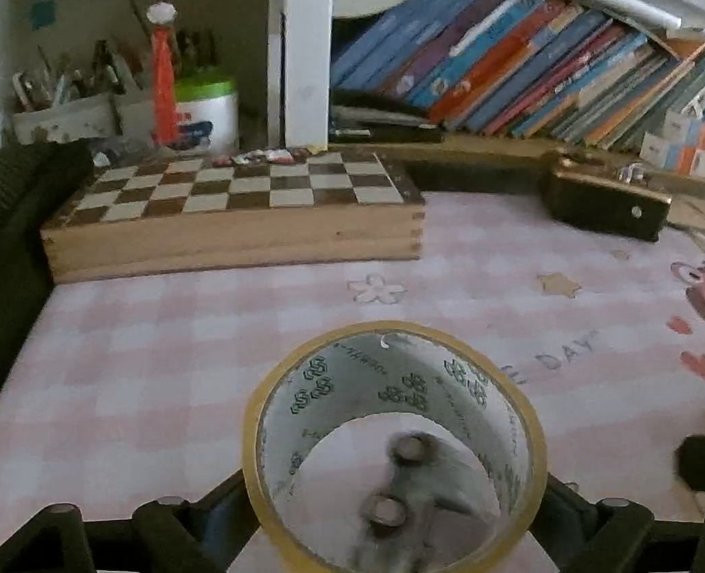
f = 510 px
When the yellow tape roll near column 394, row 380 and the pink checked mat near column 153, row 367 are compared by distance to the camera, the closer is the yellow tape roll.
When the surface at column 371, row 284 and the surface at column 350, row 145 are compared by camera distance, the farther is the surface at column 350, row 145.
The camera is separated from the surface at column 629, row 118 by 23 in.
